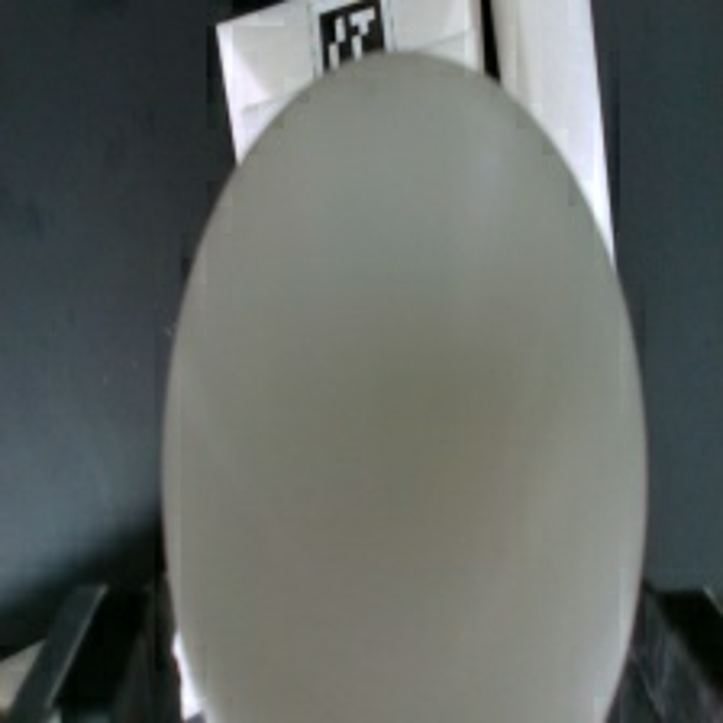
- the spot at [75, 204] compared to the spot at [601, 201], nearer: spot at [601, 201]
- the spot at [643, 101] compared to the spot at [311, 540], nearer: spot at [311, 540]
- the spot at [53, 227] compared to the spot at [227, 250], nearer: spot at [227, 250]
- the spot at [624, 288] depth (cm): 19.7
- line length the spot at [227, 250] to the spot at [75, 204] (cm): 15.1
